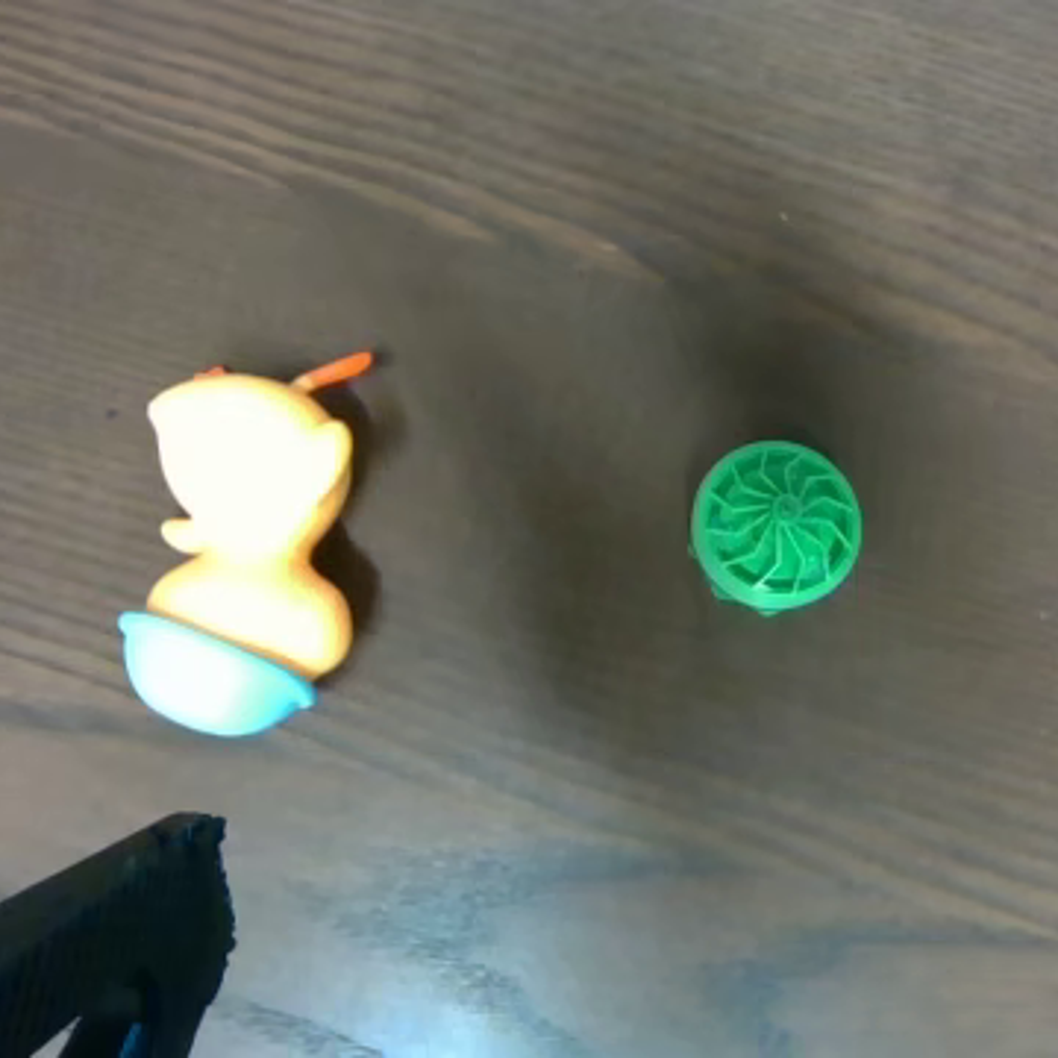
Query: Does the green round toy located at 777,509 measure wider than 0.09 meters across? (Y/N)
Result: N.
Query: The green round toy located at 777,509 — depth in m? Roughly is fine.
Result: Roughly 0.29 meters.
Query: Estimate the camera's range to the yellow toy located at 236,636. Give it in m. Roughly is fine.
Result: Roughly 0.25 meters.
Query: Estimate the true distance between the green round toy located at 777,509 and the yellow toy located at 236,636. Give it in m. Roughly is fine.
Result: Roughly 0.15 meters.
